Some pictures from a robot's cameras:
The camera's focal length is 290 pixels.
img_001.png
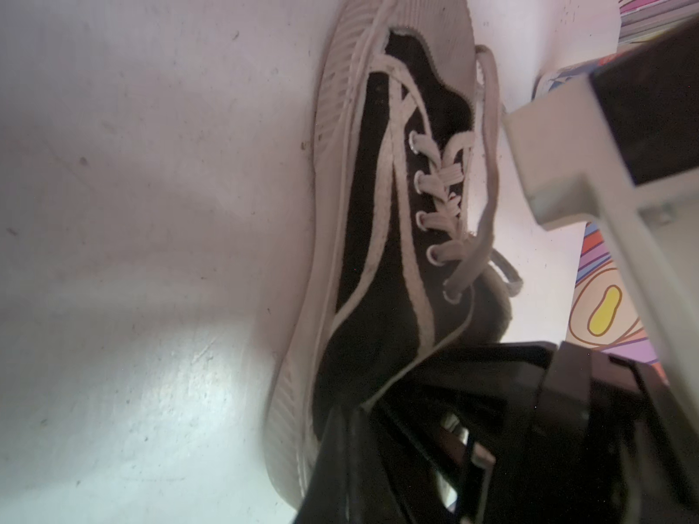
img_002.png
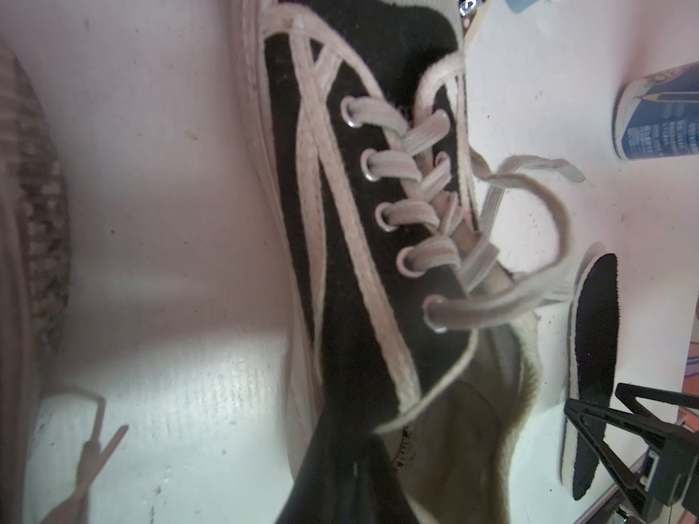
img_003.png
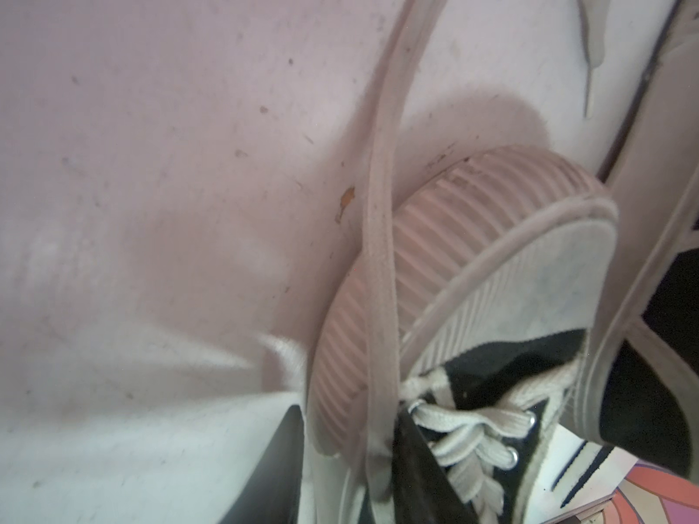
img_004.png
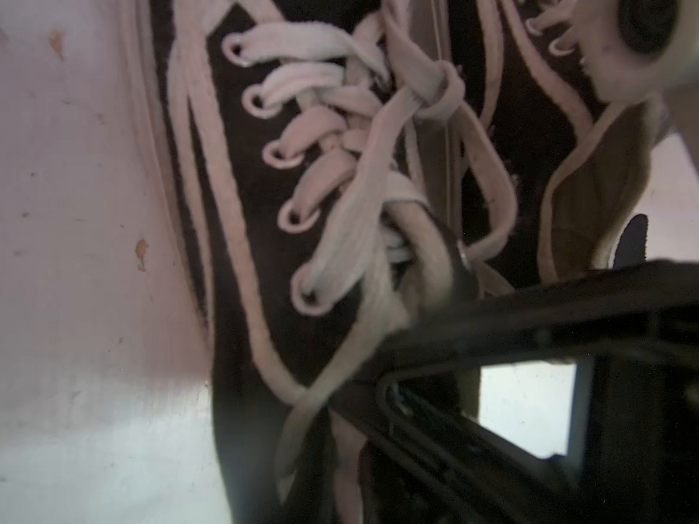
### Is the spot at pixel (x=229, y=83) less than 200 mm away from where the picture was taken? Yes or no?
Yes

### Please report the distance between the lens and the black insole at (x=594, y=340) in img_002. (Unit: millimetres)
About 290 mm

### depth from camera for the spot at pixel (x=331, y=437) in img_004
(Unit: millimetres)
About 81 mm

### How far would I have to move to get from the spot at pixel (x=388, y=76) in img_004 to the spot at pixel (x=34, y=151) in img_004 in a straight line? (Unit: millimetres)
About 108 mm

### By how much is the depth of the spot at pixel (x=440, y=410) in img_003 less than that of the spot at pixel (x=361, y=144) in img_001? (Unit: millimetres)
29 mm

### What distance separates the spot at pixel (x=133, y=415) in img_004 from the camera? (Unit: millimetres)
About 107 mm

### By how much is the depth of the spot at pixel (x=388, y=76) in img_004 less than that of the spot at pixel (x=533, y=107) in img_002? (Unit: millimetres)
114 mm

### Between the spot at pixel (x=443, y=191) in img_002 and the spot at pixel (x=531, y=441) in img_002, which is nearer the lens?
The spot at pixel (x=443, y=191) in img_002

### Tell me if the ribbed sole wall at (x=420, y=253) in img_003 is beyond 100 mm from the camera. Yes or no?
No

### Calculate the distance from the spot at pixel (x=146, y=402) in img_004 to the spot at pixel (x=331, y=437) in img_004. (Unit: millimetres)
About 77 mm

